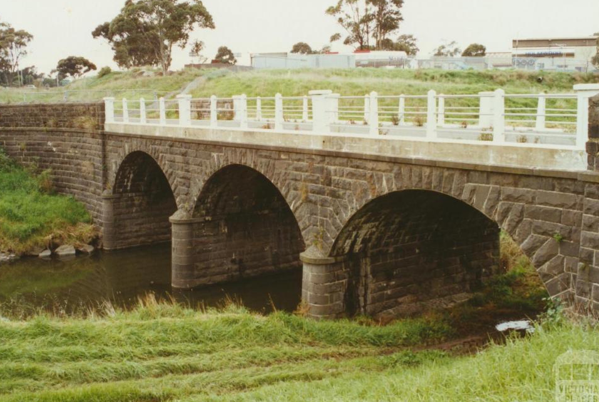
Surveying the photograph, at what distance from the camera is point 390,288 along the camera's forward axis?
16.6 meters

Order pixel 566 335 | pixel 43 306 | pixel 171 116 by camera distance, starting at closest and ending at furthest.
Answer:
pixel 566 335, pixel 43 306, pixel 171 116

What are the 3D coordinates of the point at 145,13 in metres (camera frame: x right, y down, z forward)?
(-13.17, -16.04, 55.48)

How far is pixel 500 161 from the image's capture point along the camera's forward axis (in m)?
10.7

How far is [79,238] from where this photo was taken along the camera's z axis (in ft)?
90.9

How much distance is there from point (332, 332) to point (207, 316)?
2685 mm

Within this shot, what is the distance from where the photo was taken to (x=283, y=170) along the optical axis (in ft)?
53.8

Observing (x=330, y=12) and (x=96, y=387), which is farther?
(x=330, y=12)

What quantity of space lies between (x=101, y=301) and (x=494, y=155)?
14063 mm

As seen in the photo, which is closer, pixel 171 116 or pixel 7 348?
pixel 7 348

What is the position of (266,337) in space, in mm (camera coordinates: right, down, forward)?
(-645, 2707, 12901)

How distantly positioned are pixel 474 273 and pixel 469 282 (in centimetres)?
30

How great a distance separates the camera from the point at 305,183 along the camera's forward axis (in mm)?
15625

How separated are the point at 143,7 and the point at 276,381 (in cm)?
4945

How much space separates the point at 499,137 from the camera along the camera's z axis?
10.7 meters

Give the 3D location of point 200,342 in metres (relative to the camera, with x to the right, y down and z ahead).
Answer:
(-1.90, 2.72, 12.54)

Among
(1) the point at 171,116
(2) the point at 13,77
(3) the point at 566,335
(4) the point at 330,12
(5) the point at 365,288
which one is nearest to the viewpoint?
(3) the point at 566,335

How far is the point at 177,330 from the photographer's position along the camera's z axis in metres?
12.8

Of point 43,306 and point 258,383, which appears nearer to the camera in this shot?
point 258,383

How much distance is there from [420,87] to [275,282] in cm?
1865

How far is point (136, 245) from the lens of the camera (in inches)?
1107

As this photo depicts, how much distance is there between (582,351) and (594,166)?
321 cm

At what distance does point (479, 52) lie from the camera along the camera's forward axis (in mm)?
65863
